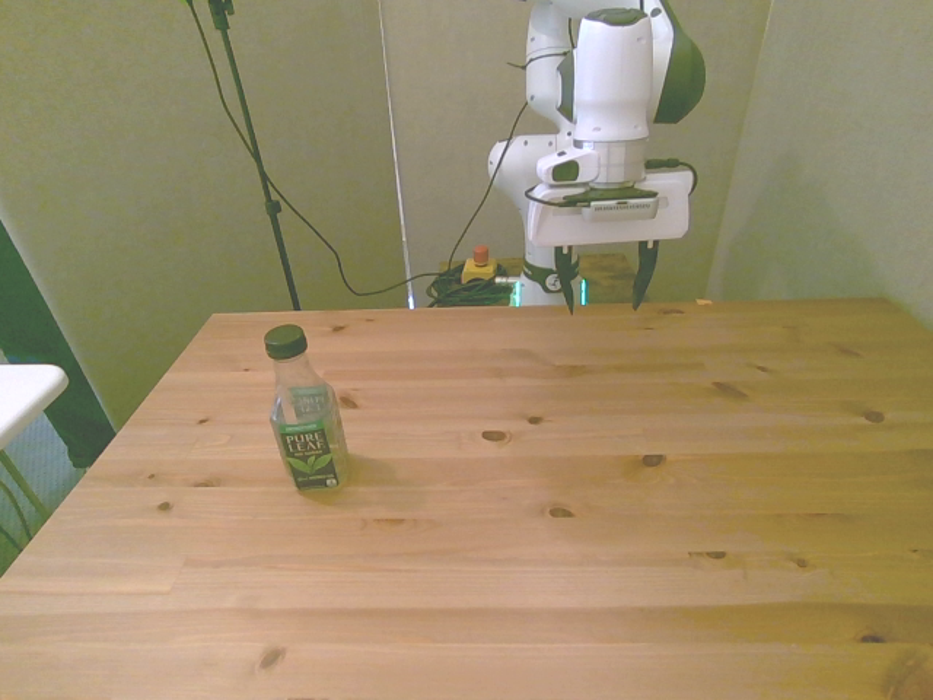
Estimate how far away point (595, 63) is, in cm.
61.4
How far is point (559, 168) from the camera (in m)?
0.666
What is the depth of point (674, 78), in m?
0.686
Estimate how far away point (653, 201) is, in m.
0.699
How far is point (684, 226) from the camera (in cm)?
71.1
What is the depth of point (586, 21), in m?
0.618
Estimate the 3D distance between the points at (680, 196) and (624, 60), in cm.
17.4
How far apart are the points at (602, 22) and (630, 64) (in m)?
0.052
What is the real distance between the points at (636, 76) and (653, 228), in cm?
17.8
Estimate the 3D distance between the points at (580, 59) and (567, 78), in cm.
4.7
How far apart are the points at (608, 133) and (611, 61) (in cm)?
7.1
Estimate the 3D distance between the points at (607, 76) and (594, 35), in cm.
4.4
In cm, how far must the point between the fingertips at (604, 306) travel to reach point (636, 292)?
4.6
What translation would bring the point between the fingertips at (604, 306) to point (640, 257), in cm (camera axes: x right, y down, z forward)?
3.6, -6.0, -4.3
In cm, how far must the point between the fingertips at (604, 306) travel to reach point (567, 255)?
9.5
